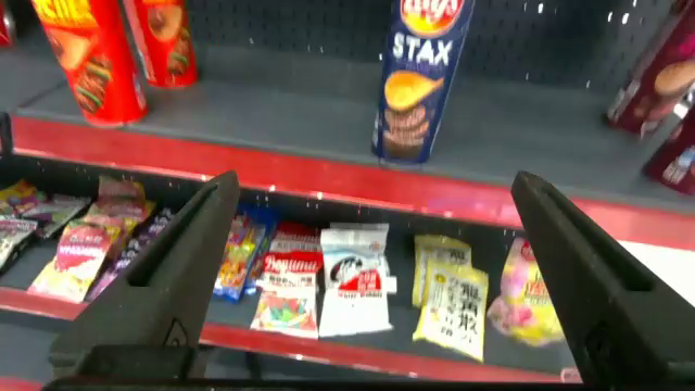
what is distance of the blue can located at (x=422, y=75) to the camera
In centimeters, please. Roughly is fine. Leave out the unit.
31
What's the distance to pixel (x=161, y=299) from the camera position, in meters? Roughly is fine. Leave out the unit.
0.07
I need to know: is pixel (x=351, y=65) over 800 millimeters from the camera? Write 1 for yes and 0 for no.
0
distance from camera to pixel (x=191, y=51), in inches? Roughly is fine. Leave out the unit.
19
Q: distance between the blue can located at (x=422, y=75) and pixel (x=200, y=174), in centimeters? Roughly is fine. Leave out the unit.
25
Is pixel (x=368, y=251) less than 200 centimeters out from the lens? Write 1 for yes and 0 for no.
1
